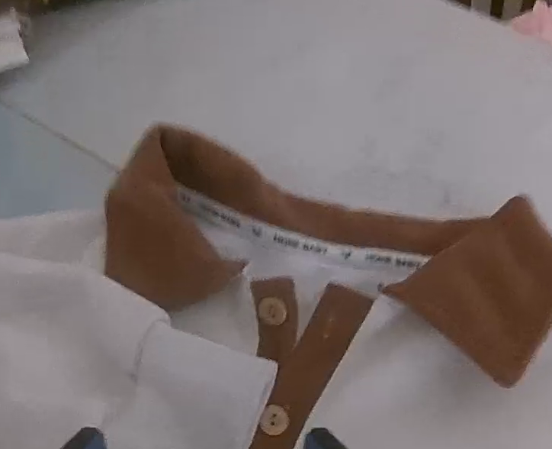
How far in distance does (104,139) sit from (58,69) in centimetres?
11.6

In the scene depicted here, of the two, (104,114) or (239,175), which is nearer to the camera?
(239,175)

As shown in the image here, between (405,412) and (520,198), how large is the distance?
0.109 meters

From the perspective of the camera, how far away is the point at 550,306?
0.694ft

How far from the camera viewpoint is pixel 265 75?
1.284 ft

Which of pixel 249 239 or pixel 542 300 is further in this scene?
pixel 249 239

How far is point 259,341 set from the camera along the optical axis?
241 mm

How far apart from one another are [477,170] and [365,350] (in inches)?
5.47

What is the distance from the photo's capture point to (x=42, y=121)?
1.265ft

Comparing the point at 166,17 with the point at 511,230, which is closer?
the point at 511,230

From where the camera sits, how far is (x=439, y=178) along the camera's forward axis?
315 millimetres

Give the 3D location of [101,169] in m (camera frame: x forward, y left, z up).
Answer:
(0.343, 0.105, 0.035)

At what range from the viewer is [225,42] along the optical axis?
1.391 feet

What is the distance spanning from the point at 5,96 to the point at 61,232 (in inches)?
7.34

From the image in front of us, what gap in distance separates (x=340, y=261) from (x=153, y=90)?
20.2 cm

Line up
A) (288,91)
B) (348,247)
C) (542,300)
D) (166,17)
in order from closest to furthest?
(542,300), (348,247), (288,91), (166,17)

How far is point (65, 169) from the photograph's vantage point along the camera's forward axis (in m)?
0.346

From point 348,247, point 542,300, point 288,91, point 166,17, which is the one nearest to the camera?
point 542,300

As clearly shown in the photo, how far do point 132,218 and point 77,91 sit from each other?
0.621 feet

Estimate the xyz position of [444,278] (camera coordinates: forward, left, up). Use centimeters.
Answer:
(22.9, -6.8, -2.0)

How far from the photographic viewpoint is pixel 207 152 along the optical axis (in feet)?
0.917

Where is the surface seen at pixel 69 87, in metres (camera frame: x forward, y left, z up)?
(0.409, 0.150, 0.106)

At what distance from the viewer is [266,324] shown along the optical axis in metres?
0.243
